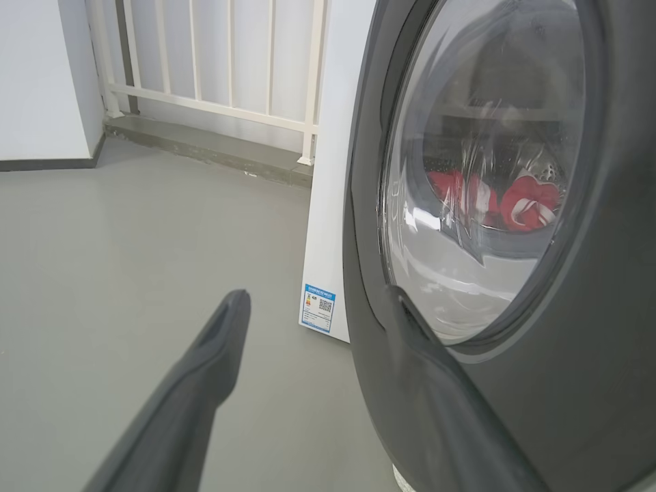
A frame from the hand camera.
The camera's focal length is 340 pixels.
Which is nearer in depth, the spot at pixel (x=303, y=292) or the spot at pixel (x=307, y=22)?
The spot at pixel (x=303, y=292)
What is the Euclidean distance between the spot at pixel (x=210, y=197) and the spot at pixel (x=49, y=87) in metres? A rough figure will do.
About 0.65m
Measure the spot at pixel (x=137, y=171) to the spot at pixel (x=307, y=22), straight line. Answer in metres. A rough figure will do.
About 0.83m
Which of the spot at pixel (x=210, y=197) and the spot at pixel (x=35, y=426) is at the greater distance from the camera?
The spot at pixel (x=210, y=197)
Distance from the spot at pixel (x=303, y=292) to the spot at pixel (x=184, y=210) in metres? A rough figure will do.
About 0.63m
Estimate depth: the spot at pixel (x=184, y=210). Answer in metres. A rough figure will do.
About 1.07m
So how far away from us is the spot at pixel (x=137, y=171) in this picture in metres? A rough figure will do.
About 1.26m
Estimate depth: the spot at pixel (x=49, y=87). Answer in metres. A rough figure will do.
About 1.06m
